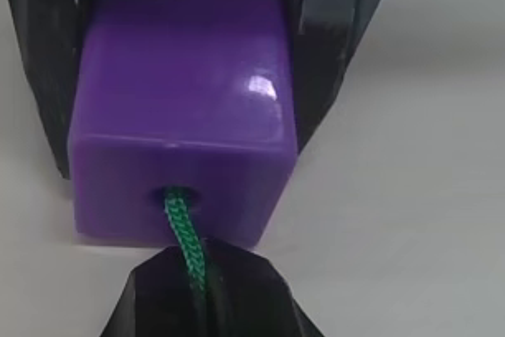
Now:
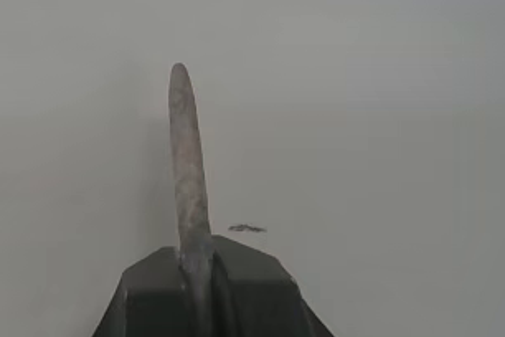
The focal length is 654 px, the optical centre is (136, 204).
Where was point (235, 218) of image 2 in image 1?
hidden
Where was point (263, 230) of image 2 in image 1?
hidden
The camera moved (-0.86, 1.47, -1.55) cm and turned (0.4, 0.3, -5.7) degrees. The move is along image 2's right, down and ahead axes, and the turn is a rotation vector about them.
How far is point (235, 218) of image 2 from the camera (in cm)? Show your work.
In image 1: hidden, so can't triangulate
Depth: about 12.0 cm
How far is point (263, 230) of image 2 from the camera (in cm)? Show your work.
In image 1: hidden, so can't triangulate
Depth: about 11.9 cm
